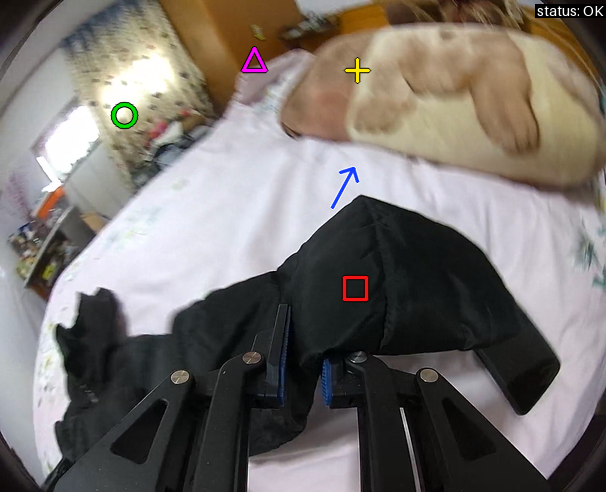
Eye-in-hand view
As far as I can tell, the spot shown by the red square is 10 centimeters from the camera.
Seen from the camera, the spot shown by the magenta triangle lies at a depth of 87 centimeters.
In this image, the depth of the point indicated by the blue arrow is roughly 37 centimeters.
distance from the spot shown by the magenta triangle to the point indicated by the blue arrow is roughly 105 centimeters
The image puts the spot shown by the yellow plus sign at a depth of 38 centimeters.
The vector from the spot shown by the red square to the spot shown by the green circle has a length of 197 centimeters.
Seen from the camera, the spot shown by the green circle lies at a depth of 111 centimeters.
